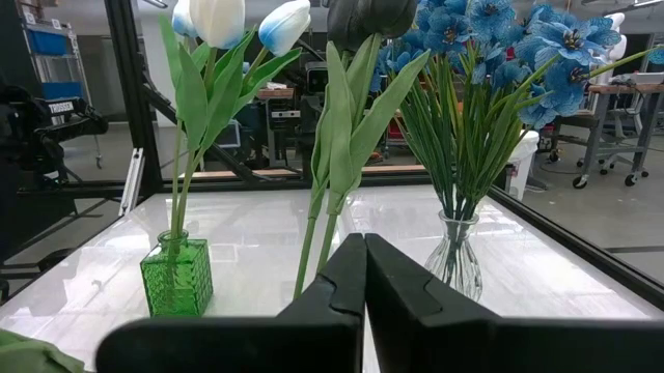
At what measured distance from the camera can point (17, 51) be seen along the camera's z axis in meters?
2.259

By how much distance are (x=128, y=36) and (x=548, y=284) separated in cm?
80.6

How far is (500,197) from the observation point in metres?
0.667

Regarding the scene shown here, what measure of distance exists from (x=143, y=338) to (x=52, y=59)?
4605mm

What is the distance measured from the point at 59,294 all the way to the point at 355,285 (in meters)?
0.469

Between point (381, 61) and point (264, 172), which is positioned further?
point (264, 172)

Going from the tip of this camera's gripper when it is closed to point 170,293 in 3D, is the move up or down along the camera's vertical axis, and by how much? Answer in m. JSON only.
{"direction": "down", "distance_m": 0.088}

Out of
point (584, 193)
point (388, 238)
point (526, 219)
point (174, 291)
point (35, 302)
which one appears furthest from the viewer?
point (584, 193)

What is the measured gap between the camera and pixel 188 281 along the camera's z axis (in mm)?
334

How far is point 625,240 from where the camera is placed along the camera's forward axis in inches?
88.12

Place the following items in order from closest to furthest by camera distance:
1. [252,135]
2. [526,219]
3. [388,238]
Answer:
[388,238] → [526,219] → [252,135]

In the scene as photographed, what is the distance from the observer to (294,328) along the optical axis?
0.034 m

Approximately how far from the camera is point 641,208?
273.6 cm

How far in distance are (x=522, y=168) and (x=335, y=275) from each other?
3210 mm

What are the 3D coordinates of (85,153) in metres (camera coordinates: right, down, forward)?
(-3.365, -0.466, 4.497)

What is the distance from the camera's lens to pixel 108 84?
14.193 ft

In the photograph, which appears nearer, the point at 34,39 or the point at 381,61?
the point at 381,61

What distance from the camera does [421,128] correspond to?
0.978 feet

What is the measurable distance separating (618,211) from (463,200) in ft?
10.595

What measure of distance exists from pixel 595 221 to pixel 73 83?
5.045 m

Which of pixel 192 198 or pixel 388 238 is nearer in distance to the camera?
pixel 388 238

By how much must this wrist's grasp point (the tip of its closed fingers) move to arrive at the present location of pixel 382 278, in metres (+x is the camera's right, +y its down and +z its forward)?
(0.001, 0.003, -0.031)

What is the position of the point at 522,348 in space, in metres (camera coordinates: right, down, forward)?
(0.020, 0.017, 0.035)

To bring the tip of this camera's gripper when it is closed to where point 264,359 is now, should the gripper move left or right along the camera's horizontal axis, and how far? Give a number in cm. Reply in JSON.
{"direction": "left", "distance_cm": 1.8}

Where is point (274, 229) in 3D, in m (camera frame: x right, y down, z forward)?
(-0.099, 0.069, 0.560)

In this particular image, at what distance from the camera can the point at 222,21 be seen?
0.217 meters

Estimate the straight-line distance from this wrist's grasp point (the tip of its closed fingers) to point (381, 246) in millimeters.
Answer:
16
